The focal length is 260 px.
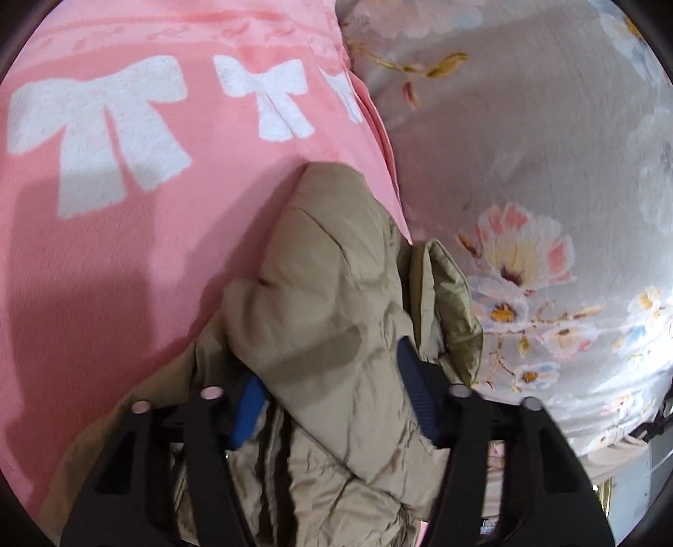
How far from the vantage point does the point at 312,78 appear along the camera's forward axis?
8.89 inches

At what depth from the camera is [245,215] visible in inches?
6.22

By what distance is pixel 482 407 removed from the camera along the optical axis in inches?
2.40

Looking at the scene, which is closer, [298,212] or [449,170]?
[298,212]

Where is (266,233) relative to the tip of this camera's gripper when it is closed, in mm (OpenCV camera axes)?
(-48, -62, 42)

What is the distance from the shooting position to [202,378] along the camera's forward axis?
9.8 centimetres

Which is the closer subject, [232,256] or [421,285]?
[232,256]

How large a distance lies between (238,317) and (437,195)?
0.386 meters

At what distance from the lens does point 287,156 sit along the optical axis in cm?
19.8

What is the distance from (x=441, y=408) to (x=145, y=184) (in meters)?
0.159

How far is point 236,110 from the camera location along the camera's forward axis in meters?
0.153

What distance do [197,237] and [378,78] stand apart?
0.382 meters

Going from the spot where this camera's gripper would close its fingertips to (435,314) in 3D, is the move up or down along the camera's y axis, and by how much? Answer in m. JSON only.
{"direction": "down", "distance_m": 0.028}

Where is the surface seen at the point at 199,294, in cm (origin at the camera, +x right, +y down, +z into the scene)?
(-7.3, 1.2, 12.3)

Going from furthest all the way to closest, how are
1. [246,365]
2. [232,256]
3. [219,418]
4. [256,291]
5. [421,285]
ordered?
[421,285]
[232,256]
[256,291]
[246,365]
[219,418]

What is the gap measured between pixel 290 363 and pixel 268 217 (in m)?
0.110

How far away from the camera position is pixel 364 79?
33.4cm

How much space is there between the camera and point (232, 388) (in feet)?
0.255

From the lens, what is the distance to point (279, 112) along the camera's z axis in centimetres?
19.3

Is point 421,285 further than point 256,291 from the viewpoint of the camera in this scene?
Yes

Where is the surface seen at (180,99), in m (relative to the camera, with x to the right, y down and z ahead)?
(-0.097, -0.108, 0.112)

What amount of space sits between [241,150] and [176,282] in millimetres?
102

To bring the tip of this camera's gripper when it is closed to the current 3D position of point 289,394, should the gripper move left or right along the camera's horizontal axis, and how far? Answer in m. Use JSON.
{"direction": "left", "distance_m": 0.020}

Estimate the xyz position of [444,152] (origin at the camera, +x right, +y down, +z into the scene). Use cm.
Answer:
(16.8, -18.6, 34.1)

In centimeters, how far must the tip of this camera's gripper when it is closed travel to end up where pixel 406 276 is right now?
18.0

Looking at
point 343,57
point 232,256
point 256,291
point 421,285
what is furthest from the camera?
point 343,57
